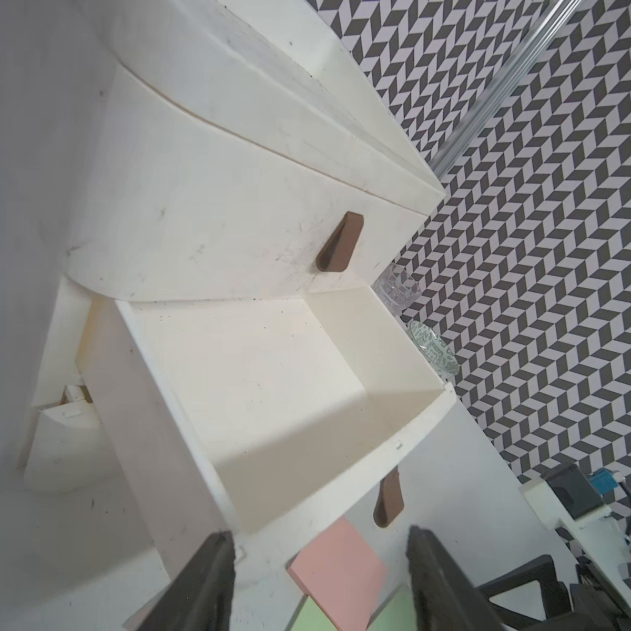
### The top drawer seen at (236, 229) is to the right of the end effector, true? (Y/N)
N.

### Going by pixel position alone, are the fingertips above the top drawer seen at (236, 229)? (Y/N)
N.

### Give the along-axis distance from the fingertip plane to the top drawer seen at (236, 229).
Around 4.0 inches.

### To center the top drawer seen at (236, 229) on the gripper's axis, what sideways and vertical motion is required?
Left: 1.2 inches, then up: 2.2 inches.

